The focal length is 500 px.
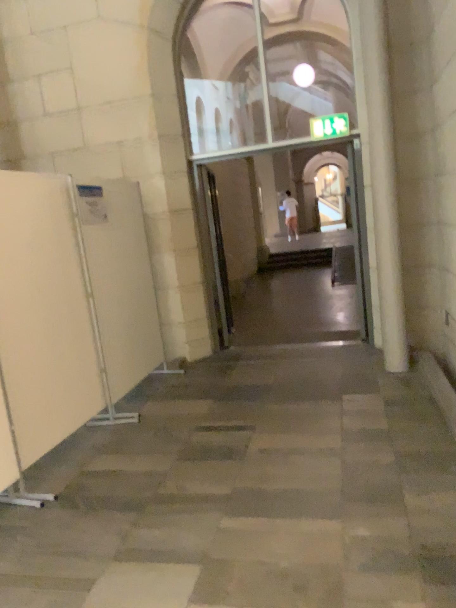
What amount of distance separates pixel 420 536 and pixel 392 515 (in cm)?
18

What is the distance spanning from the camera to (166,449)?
3.38m

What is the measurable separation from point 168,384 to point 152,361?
1.19ft

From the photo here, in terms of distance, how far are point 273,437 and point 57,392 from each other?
1.50 meters

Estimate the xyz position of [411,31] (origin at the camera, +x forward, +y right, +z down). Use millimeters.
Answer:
(3896, 1424, -2123)

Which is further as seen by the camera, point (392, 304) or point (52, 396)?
point (392, 304)

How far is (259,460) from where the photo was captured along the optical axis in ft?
10.0

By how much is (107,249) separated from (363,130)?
2342 mm

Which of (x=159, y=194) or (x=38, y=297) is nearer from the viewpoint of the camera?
(x=38, y=297)

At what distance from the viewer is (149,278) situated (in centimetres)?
496

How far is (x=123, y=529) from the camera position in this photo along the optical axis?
99.0 inches

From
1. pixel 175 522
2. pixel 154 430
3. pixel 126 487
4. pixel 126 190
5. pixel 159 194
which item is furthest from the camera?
pixel 159 194

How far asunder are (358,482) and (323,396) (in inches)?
51.7

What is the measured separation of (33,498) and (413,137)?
421 centimetres

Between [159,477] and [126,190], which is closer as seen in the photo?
[159,477]

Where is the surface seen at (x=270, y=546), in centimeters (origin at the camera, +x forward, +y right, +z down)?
(226, 19, 111)

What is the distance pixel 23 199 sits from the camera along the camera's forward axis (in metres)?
3.20

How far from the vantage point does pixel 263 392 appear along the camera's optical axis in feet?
13.9

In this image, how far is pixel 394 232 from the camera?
14.0ft

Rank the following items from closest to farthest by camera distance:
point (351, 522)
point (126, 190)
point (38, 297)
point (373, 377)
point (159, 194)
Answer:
point (351, 522)
point (38, 297)
point (373, 377)
point (126, 190)
point (159, 194)

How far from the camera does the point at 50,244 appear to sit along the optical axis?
11.2 ft

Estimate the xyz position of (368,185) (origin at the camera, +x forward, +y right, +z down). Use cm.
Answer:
(421, 118, -99)

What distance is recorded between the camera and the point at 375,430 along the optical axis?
328cm
